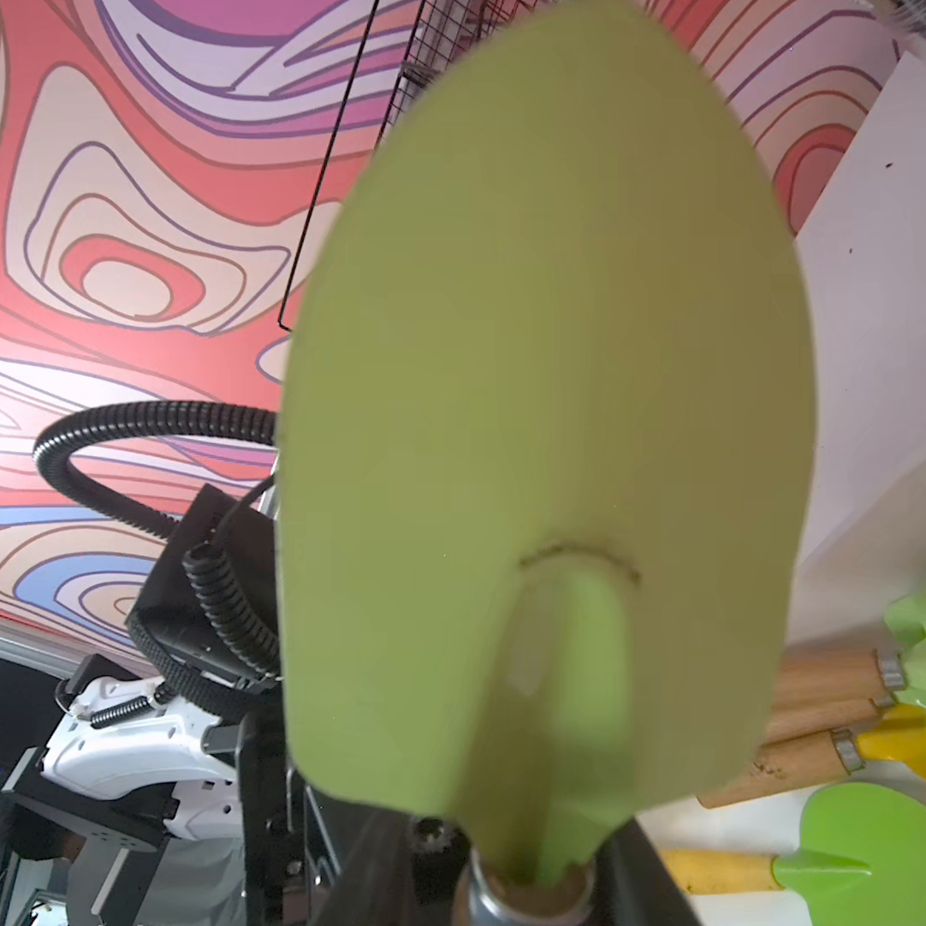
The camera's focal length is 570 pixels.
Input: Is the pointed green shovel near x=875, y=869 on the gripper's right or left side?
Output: Right.
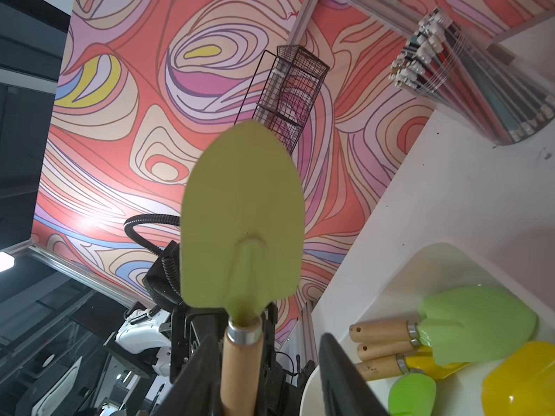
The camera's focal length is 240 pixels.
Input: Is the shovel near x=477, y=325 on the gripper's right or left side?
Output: Right.
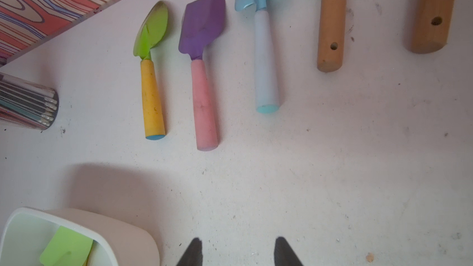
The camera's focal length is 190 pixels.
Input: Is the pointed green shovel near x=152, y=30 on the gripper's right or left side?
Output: Left.
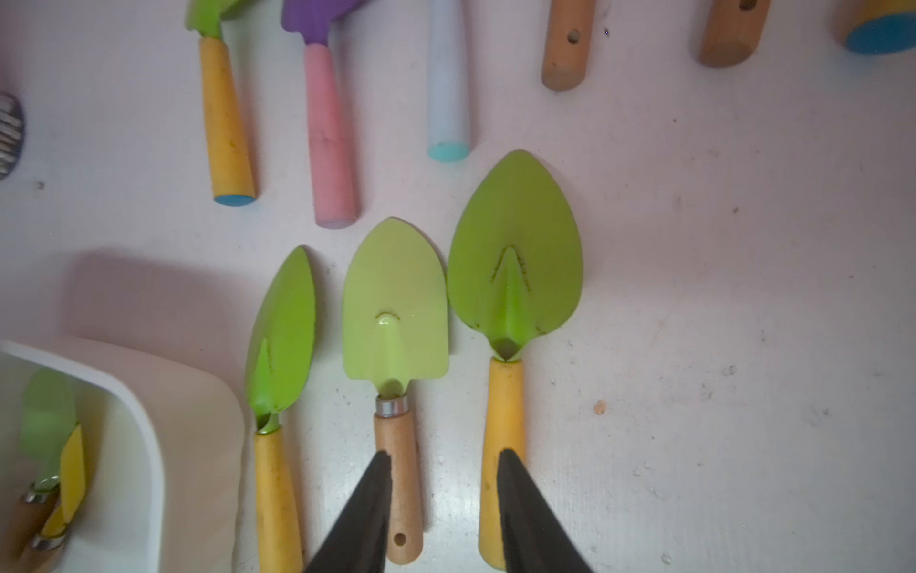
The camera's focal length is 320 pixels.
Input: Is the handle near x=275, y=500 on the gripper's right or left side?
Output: Left.
